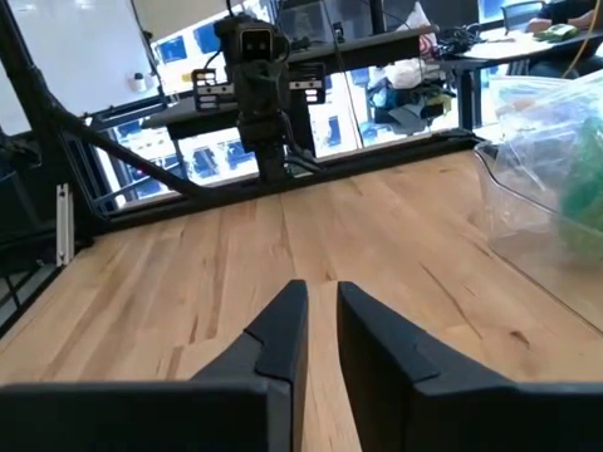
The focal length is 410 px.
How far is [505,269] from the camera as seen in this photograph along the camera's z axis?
39.5cm

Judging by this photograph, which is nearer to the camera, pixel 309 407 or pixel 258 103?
pixel 309 407

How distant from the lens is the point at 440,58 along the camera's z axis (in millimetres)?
2616

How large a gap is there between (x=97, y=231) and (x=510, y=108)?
26.76 inches

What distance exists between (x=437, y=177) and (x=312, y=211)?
0.680ft

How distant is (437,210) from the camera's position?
54.3cm

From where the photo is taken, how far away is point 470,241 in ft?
1.49

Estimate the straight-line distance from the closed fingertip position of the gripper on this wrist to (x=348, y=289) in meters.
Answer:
0.01

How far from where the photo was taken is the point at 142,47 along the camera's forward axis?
298.0 cm

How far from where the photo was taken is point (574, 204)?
1.240 ft

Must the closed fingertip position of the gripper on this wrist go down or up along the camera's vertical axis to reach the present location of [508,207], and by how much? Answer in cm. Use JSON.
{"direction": "up", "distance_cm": 3.8}

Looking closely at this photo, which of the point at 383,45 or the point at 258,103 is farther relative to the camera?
the point at 383,45

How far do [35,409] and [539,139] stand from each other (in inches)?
17.07

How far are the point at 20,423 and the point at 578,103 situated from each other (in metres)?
0.42

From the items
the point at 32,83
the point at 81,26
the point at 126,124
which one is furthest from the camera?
the point at 126,124

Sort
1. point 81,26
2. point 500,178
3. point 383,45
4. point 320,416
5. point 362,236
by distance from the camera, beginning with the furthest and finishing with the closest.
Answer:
point 81,26 → point 383,45 → point 362,236 → point 500,178 → point 320,416

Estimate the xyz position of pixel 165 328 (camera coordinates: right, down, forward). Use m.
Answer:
(-0.142, 0.106, 0.416)

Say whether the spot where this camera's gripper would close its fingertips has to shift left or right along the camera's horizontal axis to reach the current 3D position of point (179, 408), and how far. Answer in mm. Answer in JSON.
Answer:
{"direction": "left", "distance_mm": 17}

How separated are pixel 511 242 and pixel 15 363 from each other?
53.5 centimetres

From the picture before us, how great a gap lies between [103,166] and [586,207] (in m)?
0.77

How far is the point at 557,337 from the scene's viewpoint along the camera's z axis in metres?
0.31

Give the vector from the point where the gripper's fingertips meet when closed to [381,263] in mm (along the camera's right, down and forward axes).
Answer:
(81, 22, 342)

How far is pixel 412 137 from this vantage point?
835mm

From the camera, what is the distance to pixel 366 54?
102.9 cm

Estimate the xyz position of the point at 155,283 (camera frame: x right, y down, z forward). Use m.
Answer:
(-0.189, 0.074, 0.516)

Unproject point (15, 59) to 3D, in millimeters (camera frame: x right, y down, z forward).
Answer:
(-448, -261, 613)
